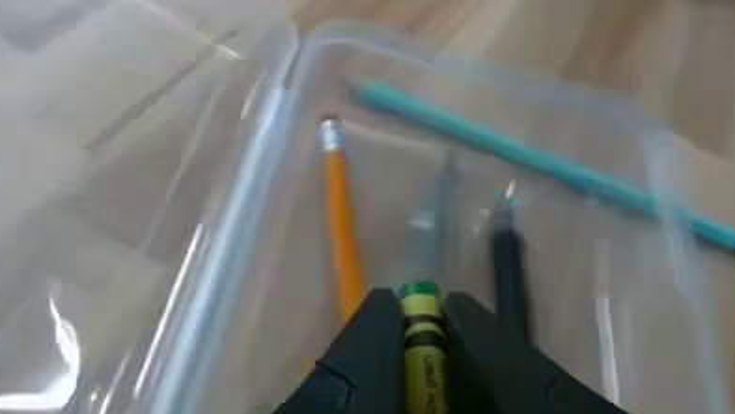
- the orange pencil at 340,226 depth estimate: 19.4 centimeters
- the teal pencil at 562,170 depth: 23.8 centimeters
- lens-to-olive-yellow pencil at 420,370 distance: 8.9 centimeters
